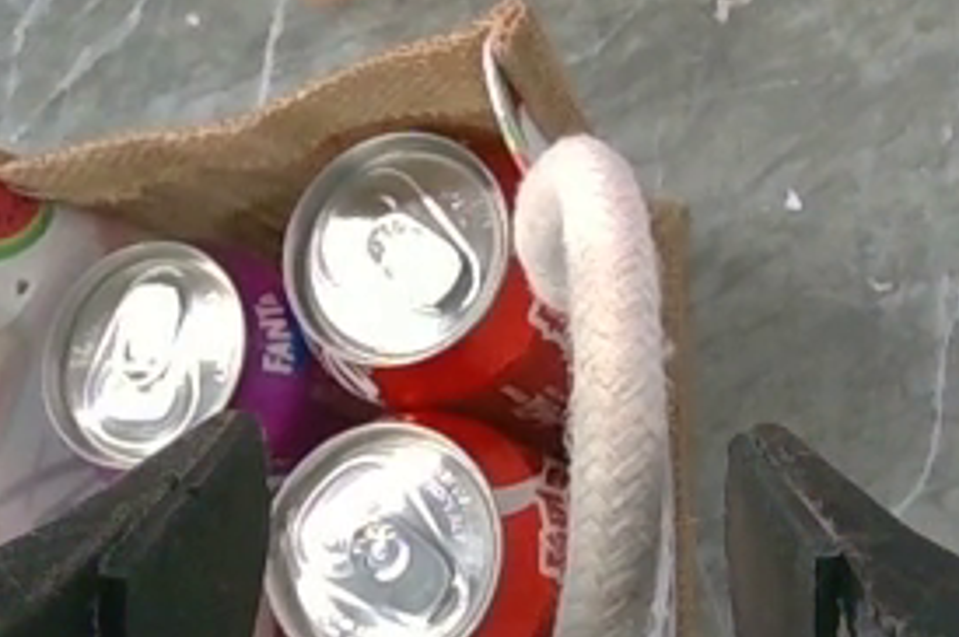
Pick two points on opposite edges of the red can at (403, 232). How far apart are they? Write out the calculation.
Physical size ≈ 6.2 cm
Edges: (377, 138), (451, 407)
Size in pixels = √((451 - 377)² + (407 - 138)²) = 279 px
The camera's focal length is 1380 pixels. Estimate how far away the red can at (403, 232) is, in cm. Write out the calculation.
Depth = focal length · physical size / size in pixels = 1380 · 6.2 / 279 = 30.7 cm
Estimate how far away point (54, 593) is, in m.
0.095
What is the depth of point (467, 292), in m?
0.297
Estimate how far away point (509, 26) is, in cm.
26.8
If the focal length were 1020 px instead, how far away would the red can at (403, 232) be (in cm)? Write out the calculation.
Depth = focal length · physical size / size in pixels = 1020 · 6.2 / 279 = 22.7 cm
